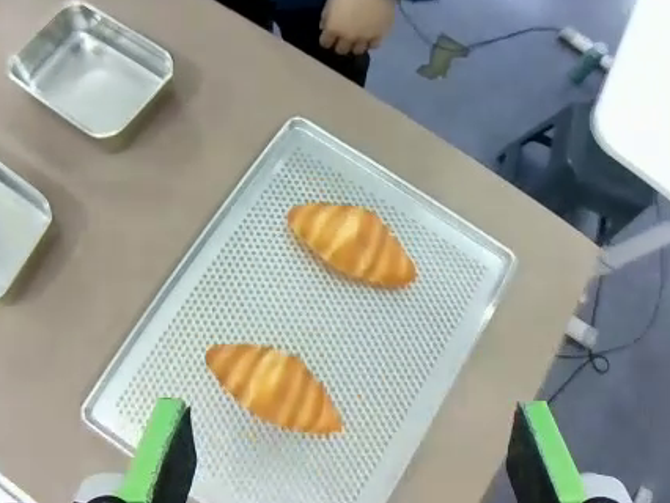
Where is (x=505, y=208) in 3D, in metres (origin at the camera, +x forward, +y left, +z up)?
(0.657, -0.203, 0.051)

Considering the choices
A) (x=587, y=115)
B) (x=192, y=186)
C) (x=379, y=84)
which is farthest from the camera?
(x=379, y=84)

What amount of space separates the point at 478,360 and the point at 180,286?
1.080 feet

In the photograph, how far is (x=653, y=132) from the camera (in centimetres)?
72.4

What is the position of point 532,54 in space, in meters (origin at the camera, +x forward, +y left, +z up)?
(1.837, -0.689, 0.693)

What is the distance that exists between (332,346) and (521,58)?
5.220ft

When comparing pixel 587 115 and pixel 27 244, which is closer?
pixel 27 244

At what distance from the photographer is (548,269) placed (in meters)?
0.645

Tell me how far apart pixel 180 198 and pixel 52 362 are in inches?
8.80

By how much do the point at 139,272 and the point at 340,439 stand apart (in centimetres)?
27.1

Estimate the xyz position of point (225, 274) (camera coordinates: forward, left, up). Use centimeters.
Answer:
(58.9, 11.4, -2.4)

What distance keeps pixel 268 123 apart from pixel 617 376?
141.3 cm

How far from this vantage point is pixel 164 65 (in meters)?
0.605

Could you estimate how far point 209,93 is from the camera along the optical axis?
2.104ft

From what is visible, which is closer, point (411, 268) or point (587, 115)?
point (411, 268)

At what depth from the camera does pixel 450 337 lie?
0.605 meters

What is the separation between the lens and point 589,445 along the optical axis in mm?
1497

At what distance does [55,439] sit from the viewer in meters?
0.518

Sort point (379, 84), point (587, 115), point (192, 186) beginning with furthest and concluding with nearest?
point (379, 84) → point (587, 115) → point (192, 186)

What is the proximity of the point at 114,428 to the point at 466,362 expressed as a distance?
37.7 cm

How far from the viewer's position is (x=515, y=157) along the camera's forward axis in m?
1.625

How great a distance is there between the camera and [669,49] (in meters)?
0.778

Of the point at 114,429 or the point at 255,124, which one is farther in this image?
the point at 255,124
